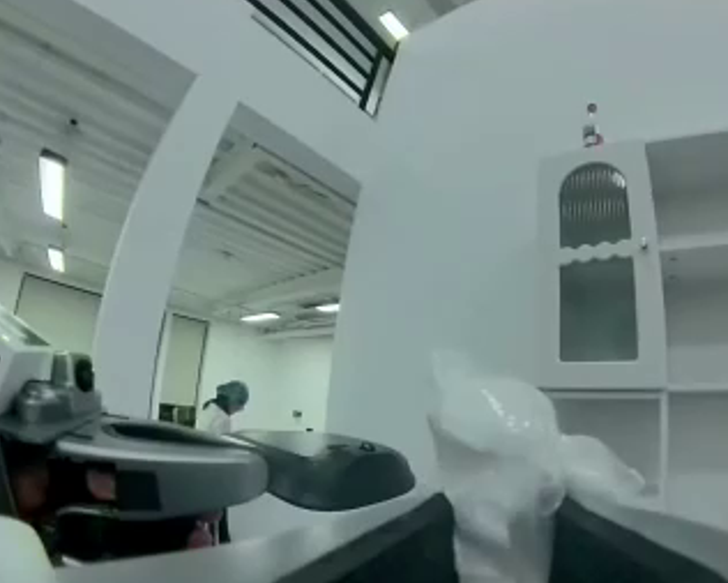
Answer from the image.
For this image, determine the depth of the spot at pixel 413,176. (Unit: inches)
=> 67.6 in
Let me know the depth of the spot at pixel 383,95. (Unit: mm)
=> 2307 mm
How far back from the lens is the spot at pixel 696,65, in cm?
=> 76.9 cm
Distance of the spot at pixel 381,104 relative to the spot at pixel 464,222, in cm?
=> 136.4 cm
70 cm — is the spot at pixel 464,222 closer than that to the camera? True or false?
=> false
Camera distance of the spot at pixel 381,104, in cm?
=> 227.4 cm
